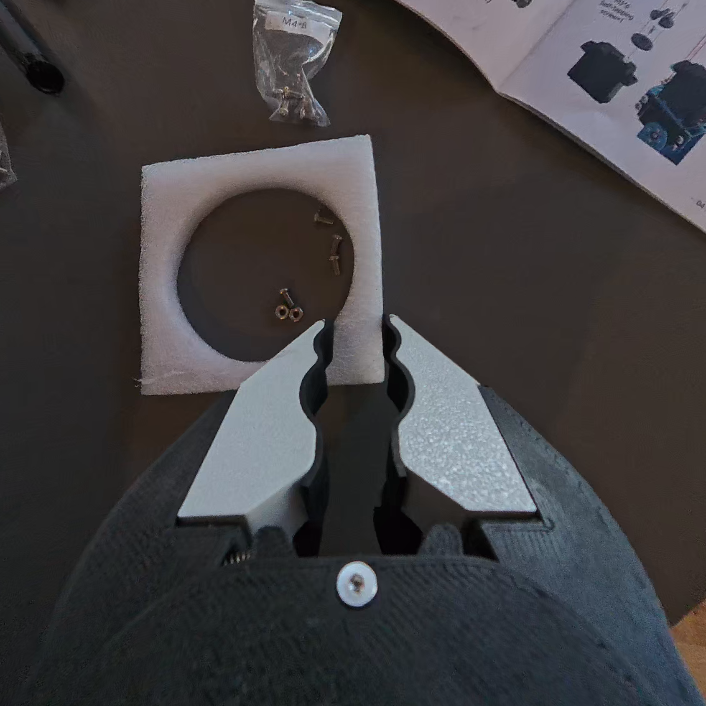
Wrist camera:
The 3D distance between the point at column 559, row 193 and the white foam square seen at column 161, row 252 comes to 20 cm.
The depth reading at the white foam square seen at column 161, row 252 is 17 cm.
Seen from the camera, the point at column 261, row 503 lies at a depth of 7 cm.
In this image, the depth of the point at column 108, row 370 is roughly 18 cm.
